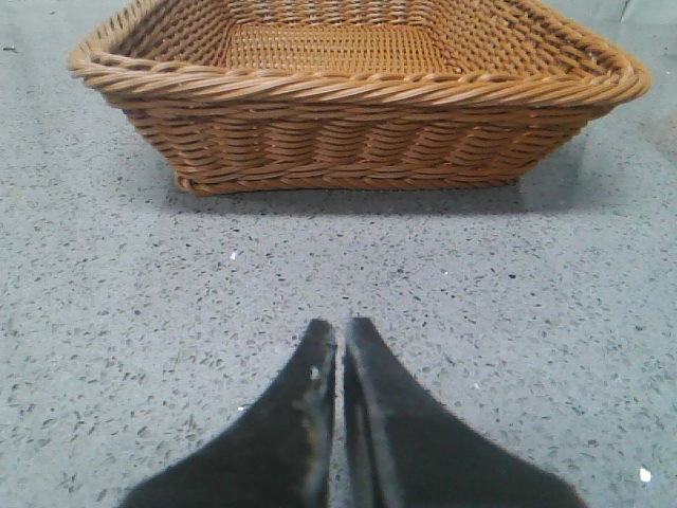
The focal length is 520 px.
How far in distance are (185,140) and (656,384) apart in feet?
0.646

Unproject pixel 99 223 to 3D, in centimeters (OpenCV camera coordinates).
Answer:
(-10.6, -0.4, 23.2)

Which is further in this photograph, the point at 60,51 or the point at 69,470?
the point at 60,51

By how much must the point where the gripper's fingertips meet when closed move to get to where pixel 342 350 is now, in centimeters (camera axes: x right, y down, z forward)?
(0.1, 0.2, 3.7)

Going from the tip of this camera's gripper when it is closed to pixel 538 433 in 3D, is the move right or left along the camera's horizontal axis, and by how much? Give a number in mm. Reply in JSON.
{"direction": "right", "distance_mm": 59}

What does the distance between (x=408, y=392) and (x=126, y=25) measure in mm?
238

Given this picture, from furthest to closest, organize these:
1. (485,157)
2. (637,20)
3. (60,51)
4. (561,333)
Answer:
(637,20) → (60,51) → (485,157) → (561,333)

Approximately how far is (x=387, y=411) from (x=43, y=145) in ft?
0.942

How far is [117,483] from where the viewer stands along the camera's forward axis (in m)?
0.138

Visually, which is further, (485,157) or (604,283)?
(485,157)

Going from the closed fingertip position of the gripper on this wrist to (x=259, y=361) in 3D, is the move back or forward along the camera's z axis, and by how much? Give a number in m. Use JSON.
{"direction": "forward", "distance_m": 0.055}

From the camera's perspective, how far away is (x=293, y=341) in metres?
0.180

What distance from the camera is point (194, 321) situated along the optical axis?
0.609 feet

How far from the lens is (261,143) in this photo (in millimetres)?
229

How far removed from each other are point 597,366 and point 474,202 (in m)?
0.104

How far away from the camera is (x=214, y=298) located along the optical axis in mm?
195

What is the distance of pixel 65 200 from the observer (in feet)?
0.809

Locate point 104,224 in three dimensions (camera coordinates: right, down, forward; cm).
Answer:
(-10.4, -0.4, 23.2)

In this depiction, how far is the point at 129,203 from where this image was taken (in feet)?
0.809

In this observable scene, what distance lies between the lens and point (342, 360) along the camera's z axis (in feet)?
0.497

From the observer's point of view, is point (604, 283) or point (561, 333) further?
point (604, 283)

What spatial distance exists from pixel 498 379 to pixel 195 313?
4.20 inches

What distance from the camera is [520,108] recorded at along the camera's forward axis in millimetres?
210

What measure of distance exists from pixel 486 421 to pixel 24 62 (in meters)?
0.422

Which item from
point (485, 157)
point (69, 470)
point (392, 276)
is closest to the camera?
point (69, 470)

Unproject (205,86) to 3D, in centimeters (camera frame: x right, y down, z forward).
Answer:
(-4.9, -5.4, 19.1)

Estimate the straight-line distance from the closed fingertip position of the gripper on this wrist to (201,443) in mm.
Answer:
56
